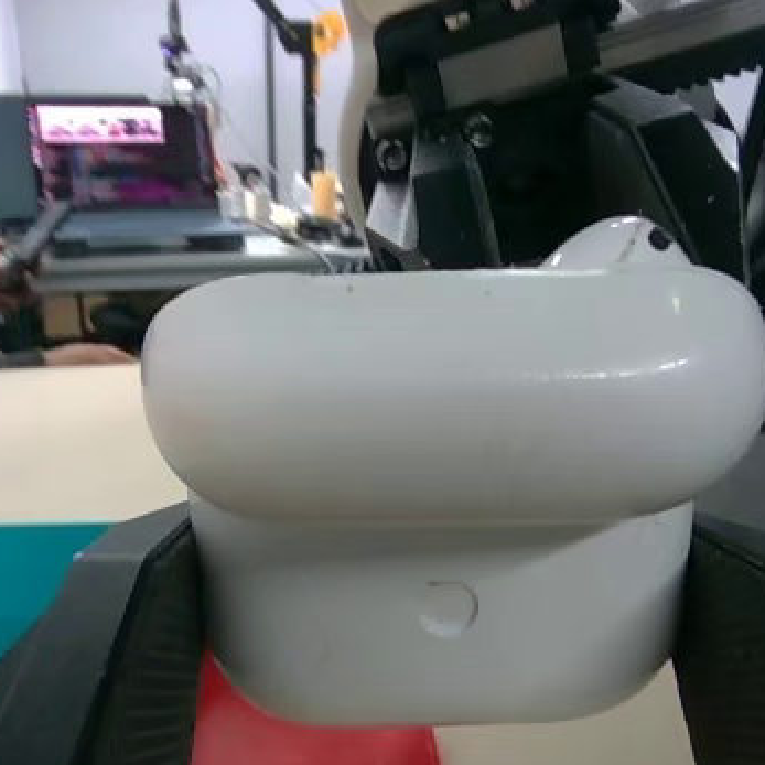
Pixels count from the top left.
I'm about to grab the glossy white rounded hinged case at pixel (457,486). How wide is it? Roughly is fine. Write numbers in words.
Five centimetres.

